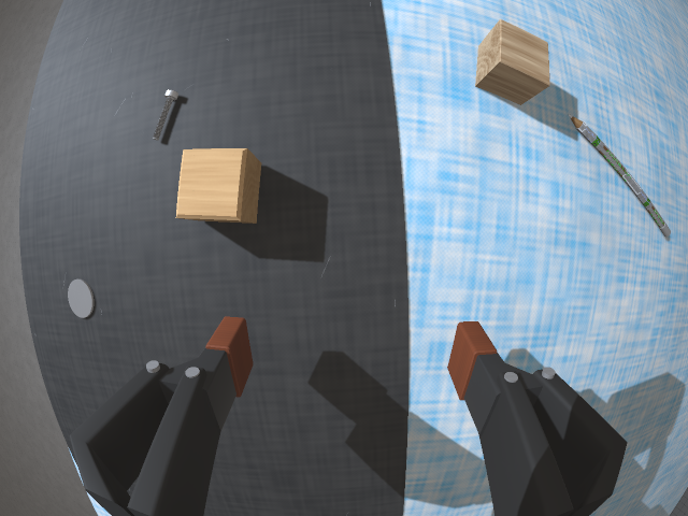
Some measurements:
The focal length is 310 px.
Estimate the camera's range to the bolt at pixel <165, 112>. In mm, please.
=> 136
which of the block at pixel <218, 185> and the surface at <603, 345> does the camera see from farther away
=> surface at <603, 345>
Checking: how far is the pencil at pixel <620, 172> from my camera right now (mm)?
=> 149
